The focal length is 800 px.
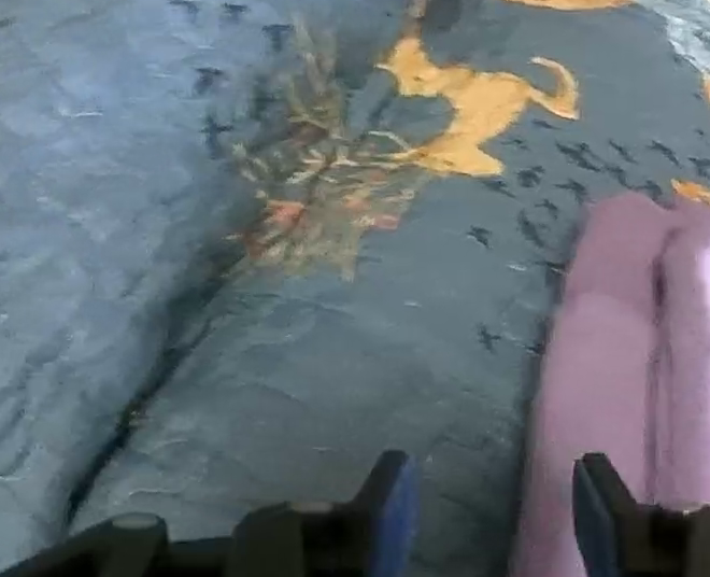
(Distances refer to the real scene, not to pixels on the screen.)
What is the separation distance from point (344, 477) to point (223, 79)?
0.147m

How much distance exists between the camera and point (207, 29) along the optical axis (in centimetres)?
28.4

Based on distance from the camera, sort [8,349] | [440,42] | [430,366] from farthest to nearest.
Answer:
1. [440,42]
2. [430,366]
3. [8,349]

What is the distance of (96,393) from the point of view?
0.240 metres

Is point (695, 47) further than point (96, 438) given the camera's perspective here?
Yes

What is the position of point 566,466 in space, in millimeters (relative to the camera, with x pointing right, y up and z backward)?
(58, -50, -216)

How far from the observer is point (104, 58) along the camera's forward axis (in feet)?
0.847

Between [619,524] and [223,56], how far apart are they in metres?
0.234

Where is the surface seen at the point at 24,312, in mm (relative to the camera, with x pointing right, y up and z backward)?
(-100, -7, -228)

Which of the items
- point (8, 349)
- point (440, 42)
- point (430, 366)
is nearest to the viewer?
point (8, 349)

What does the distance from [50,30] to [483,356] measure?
18.5cm

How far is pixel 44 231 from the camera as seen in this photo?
0.773ft

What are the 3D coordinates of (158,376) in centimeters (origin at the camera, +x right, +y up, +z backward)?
(-6.6, -2.9, -26.3)

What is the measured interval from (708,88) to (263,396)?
0.294 metres

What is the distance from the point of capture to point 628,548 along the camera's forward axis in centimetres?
9.7

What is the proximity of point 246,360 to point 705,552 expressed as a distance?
7.91 inches

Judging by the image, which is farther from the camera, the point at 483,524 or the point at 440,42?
the point at 440,42

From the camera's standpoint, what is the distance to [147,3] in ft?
0.888

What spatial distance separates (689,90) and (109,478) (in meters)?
0.332

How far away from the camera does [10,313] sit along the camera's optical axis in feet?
0.739

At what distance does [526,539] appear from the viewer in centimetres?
20.8

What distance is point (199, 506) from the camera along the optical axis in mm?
233

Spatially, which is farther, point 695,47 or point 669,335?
point 695,47
